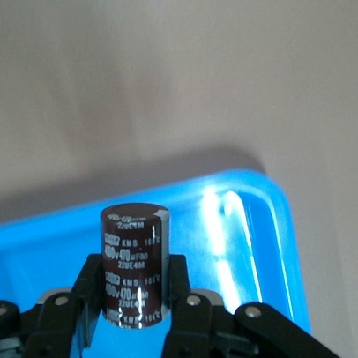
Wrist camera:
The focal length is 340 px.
Figure out the length of the electrolytic capacitor seen at 132,266. A rough figure will do.
Answer: 2 inches
Before I do anything, I need to know how wide the electrolytic capacitor seen at 132,266 is. A rough figure will do.
Answer: 1 inch
Calculate the distance from the blue tray seen at 273,242 to the electrolytic capacitor seen at 132,266. A rough figure will do.
Answer: 5 inches
Tell me the distance from the viewpoint to the blue tray seen at 273,242. A rough figure will do.
Answer: 9 inches
